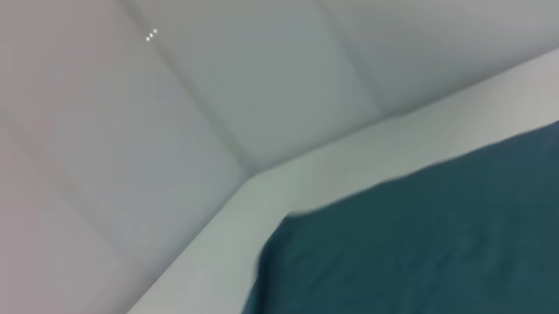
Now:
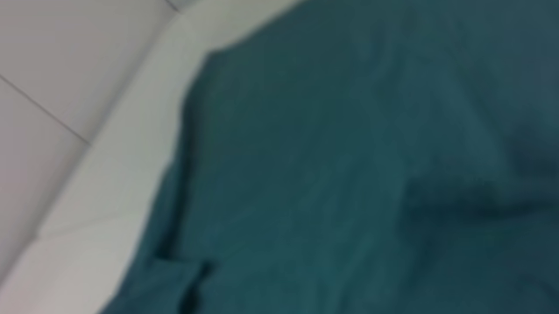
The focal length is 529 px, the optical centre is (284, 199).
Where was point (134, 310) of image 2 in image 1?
out of view
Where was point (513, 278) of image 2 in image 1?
out of view
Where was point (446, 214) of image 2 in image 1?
out of view
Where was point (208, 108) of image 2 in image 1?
[289, 270]
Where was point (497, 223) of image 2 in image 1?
out of view
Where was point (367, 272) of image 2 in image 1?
out of view
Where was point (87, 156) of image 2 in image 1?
[150, 294]
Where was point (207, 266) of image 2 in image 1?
out of view
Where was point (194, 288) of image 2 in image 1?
out of view
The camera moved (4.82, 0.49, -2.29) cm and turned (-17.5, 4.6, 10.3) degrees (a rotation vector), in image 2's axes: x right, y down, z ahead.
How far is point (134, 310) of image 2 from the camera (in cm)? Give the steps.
In image 1: out of view, so can't triangulate
Depth ≈ 48.4 cm
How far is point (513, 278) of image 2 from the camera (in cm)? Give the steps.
In image 1: out of view, so can't triangulate
Depth ≈ 27.3 cm
